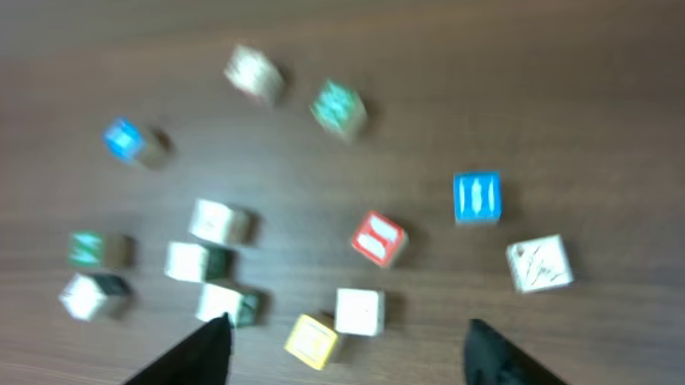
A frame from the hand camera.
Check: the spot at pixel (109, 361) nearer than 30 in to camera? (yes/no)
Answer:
yes
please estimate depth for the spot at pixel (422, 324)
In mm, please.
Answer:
291 mm
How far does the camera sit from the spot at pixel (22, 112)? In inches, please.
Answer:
18 in
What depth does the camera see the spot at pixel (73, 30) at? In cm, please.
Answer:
47 cm
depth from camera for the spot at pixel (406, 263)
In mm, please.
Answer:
304 mm
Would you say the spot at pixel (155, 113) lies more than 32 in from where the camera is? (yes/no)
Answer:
no
